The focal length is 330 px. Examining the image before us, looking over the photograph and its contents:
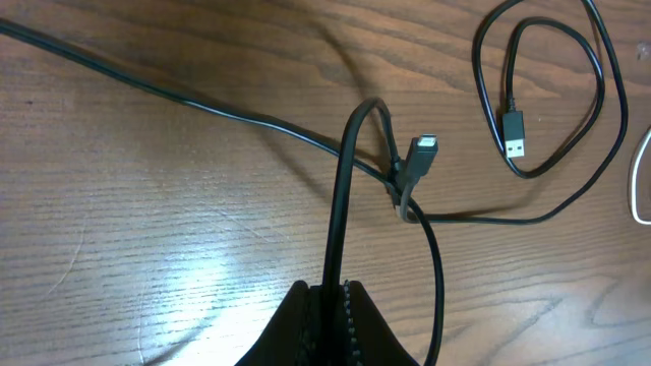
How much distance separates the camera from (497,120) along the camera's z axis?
247 mm

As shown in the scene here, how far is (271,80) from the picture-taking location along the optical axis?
0.182m

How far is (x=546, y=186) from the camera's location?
0.904 ft

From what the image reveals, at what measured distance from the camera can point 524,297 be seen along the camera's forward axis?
282mm

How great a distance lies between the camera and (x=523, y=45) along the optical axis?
9.71 inches

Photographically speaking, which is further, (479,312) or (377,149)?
(479,312)

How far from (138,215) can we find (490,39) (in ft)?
0.829

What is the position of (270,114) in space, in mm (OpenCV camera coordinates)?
(-32, -39, 184)

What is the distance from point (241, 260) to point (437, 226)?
13.8 centimetres

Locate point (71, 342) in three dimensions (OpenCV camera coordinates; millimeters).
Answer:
(-127, 78, 162)

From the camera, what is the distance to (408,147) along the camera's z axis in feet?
0.722

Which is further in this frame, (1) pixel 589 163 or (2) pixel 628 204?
(2) pixel 628 204

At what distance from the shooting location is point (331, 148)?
7.77 inches

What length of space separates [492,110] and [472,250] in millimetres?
107

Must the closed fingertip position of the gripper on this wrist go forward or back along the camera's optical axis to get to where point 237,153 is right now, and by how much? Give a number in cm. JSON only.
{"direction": "forward", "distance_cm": 8.5}

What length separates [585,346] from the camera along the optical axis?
32.6 cm

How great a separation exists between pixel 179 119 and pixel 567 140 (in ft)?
0.985

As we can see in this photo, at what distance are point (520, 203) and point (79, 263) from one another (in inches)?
11.73

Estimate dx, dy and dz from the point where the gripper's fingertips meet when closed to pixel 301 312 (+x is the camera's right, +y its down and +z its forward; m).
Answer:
(-0.005, -0.005, -0.022)

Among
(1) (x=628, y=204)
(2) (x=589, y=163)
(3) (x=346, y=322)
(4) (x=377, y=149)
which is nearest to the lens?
(3) (x=346, y=322)

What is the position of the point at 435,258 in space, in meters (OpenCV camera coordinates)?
(0.078, 0.055, 0.240)

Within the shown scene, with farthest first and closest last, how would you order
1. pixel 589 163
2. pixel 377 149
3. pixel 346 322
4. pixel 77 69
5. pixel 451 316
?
pixel 589 163, pixel 451 316, pixel 377 149, pixel 77 69, pixel 346 322

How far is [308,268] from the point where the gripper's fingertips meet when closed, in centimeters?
11.1

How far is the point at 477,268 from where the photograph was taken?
25.8 cm

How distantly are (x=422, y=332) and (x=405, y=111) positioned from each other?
0.163 m

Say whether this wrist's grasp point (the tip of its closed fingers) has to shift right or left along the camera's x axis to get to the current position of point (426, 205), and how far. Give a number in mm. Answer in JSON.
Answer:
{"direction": "right", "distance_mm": 70}
